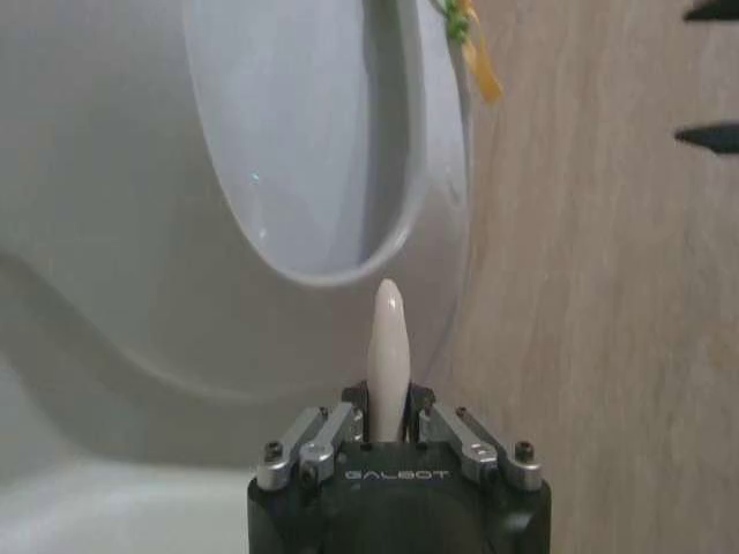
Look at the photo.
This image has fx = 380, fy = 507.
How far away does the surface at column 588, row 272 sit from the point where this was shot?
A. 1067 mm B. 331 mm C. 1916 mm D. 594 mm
D
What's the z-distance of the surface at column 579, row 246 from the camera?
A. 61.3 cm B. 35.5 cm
A
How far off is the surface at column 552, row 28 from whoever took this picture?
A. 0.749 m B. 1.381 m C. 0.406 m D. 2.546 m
A
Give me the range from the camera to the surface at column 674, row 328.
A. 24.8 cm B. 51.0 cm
B
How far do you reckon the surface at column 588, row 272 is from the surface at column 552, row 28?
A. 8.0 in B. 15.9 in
B
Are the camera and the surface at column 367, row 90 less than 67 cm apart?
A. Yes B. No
A
